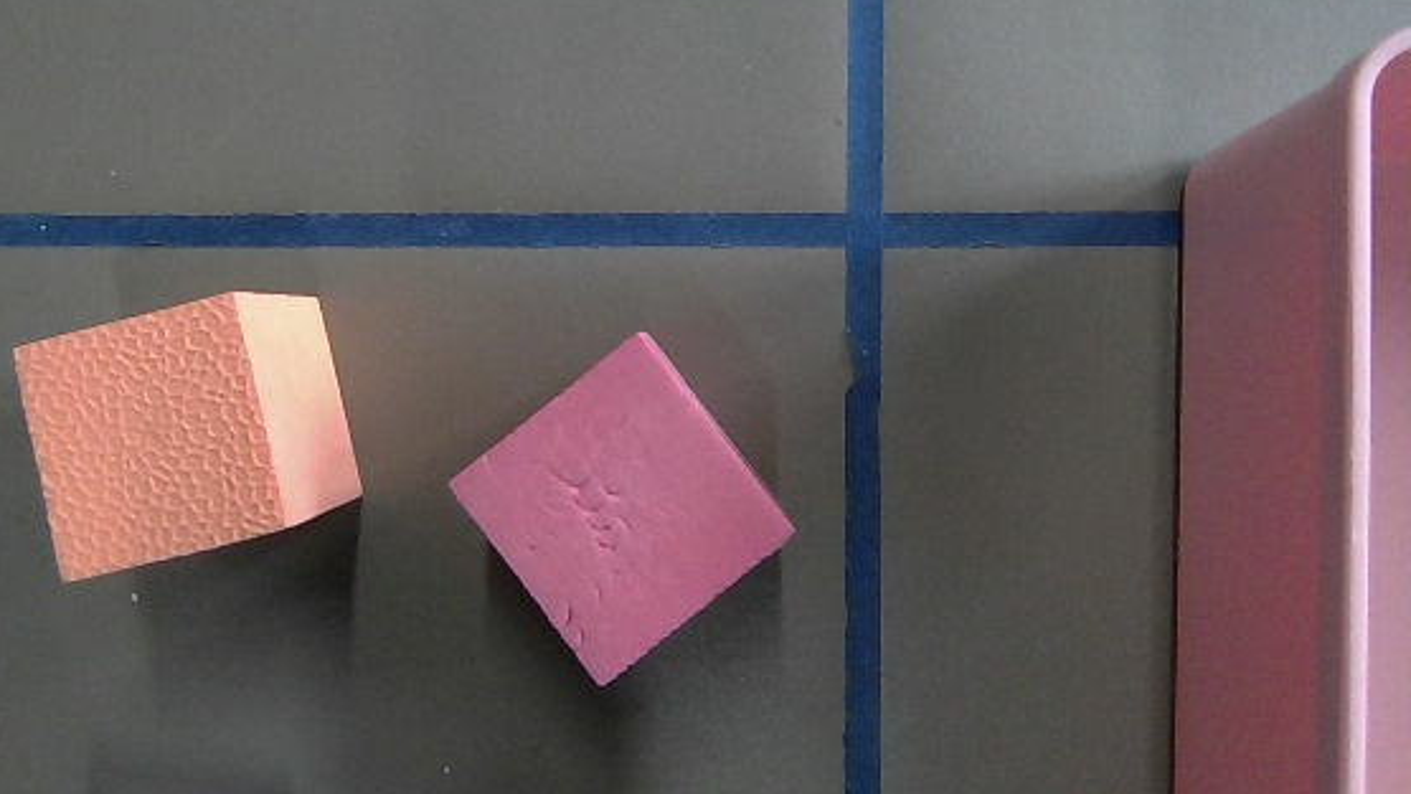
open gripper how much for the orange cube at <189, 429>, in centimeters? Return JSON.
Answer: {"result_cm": 8.0}
